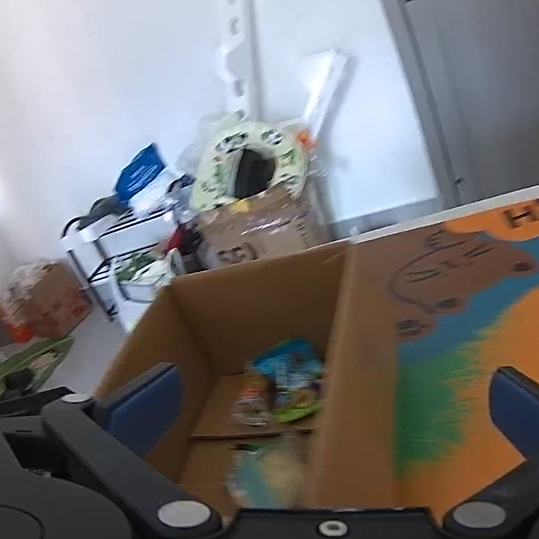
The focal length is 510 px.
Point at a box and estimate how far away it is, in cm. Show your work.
Location: (271, 223)
Opposite edges: (210, 245), (320, 207)
Span in the image = sqrt((320 - 210)^2 + (245 - 207)^2) = 116 px
Actual span ≈ 43.1 cm
Depth = focal length * actual span / span in the image = 510 * 43.1 / 116 = 189.5 cm
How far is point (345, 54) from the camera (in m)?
1.685
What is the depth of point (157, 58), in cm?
181.9
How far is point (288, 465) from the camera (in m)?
0.271
